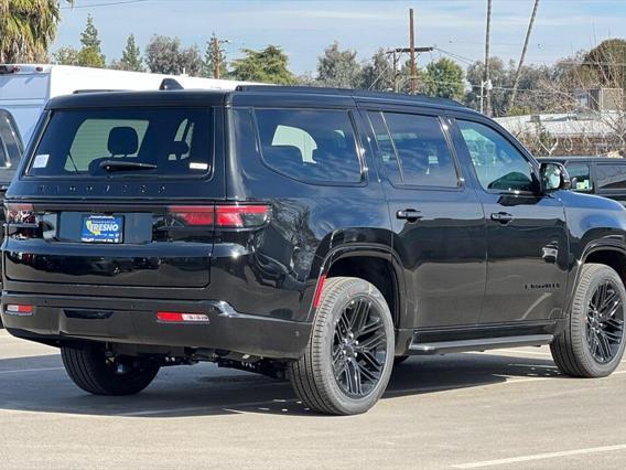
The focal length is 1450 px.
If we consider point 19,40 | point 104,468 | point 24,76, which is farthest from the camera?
point 19,40

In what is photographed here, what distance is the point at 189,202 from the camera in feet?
28.2

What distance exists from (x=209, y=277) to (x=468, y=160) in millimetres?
2633

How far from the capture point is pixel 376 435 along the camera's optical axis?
28.2ft

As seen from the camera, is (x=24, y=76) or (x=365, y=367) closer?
(x=365, y=367)

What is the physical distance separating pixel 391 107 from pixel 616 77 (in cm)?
3430

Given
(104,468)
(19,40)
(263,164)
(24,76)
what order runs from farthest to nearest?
(19,40) → (24,76) → (263,164) → (104,468)

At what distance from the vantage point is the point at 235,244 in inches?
335

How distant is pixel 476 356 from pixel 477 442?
456 centimetres

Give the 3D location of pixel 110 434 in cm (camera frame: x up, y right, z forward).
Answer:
(-116, -118, 846)

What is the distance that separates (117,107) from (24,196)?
832 millimetres

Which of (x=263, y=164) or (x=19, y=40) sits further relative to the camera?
(x=19, y=40)

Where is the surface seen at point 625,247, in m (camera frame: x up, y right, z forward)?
(-0.10, 2.50, 11.60)

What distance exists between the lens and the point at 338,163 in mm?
9382

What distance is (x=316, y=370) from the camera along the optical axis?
350 inches

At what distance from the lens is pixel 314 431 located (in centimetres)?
866

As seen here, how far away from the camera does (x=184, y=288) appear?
8541 mm

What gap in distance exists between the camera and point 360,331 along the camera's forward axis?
30.6 feet

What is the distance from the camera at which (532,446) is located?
836 centimetres

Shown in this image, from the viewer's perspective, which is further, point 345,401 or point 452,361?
point 452,361

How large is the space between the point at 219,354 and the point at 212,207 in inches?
36.0

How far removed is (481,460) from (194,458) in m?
1.55

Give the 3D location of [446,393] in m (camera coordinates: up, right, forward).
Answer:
(-1.15, 0.98, 10.58)
